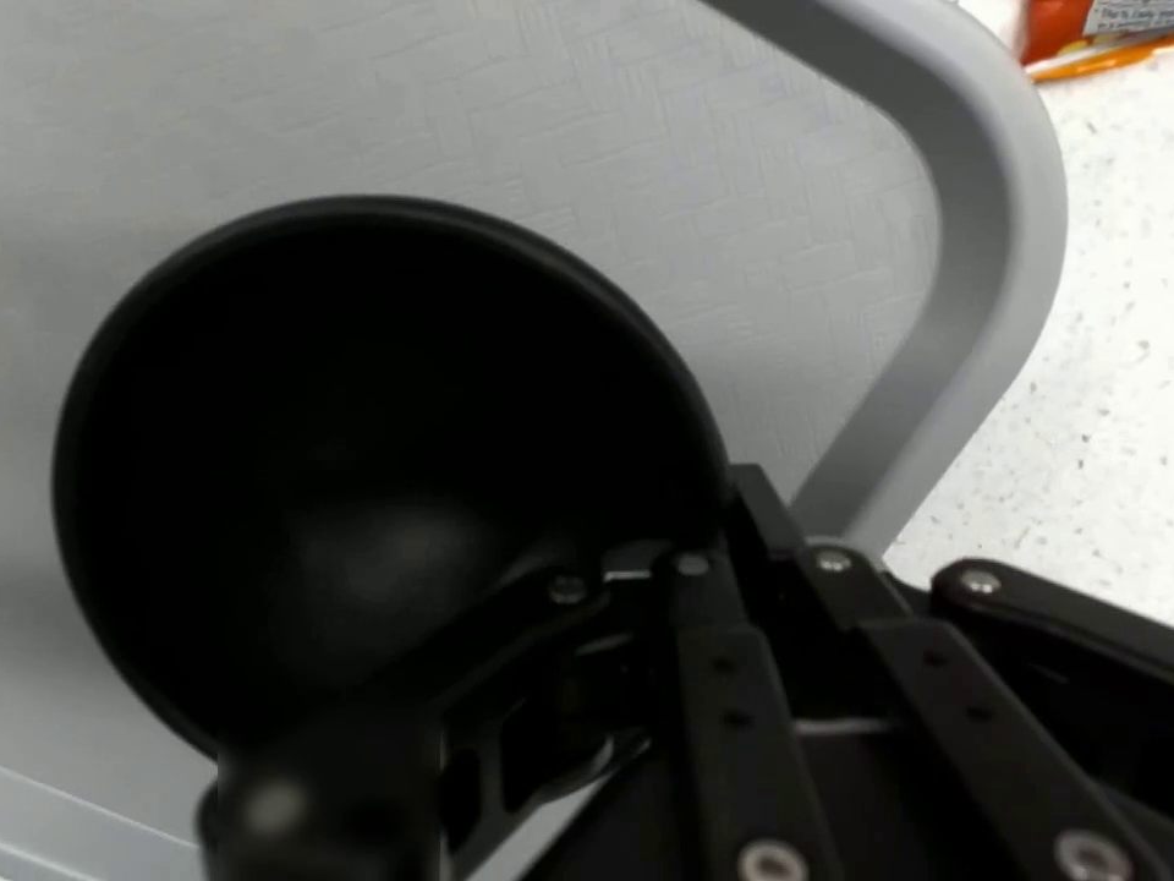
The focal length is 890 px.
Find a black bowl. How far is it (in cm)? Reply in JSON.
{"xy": [387, 414], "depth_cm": 19.3}
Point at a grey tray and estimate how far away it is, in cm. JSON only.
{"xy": [832, 246], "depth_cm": 20.2}
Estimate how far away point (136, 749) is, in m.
0.254
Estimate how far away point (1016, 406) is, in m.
0.217
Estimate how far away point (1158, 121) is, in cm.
19.4
